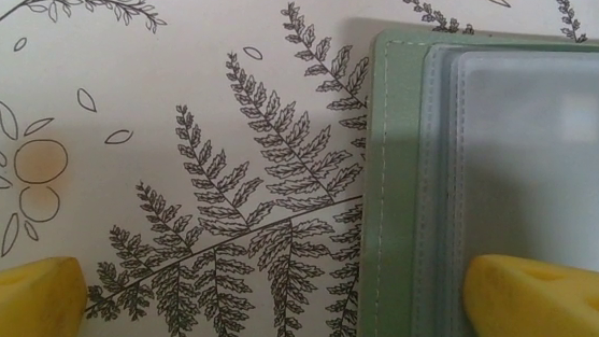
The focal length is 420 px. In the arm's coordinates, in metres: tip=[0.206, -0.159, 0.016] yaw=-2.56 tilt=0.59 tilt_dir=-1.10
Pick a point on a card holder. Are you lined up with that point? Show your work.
Card holder: at (398, 218)
Going straight down, the gripper lands at: (289, 267)
Gap right in the image ≈ 0.023 m
Gap up in the image ≈ 0.012 m
Image right, in the arm's axes = (cos(yaw), sin(yaw)) = (cos(-2.56), sin(-2.56)) = (-0.836, -0.549)
Image up, in the arm's axes = (-sin(yaw), cos(yaw)) = (0.549, -0.836)
Move = gap right × image right + gap up × image up = 0.023 × (-0.836, -0.549) + 0.012 × (0.549, -0.836) = (-0.013, -0.023) m
Target = tip + move = (0.206, -0.159) + (-0.013, -0.023) = (0.193, -0.182) m
Distance to move = √((-0.013)² + (-0.023)²) = 0.026 m
Lined up (within 0.02 m)? 0.026 ≥ 0.02, so no
